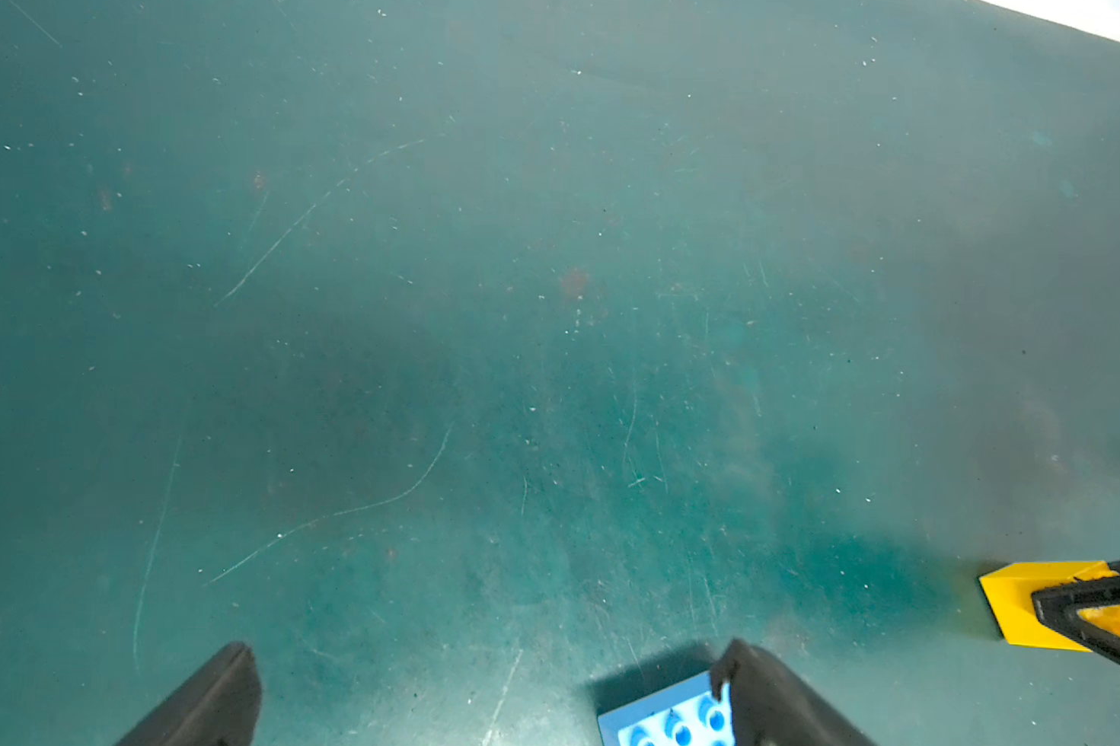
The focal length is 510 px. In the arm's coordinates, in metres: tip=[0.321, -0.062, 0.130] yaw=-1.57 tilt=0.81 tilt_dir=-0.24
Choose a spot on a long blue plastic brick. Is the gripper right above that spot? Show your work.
Long blue plastic brick: at (668, 737)
Where the gripper would land: (419, 621)
Offset right in the picture ~ 0.093 m
Offset up in the picture ~ -0.038 m
Picture right, in the arm's axes = (cos(yaw), sin(yaw)) = (cos(-1.57), sin(-1.57)) = (0.001, -1.000)
Picture up, in the arm's axes = (-sin(yaw), cos(yaw)) = (1.000, 0.001)
Move = offset right * picture right + offset up * picture up = 0.093 * (0.001, -1.000) + (-0.038) * (1.000, 0.001) = (-0.038, -0.093) m
Goal = tip + move = (0.321, -0.062) + (-0.038, -0.093) = (0.283, -0.155) m
Distance to move = sqrt((-0.038)**2 + (-0.093)**2) = 0.100 m
Lined up (within 0.02 m)? 0.100 >= 0.02, so no
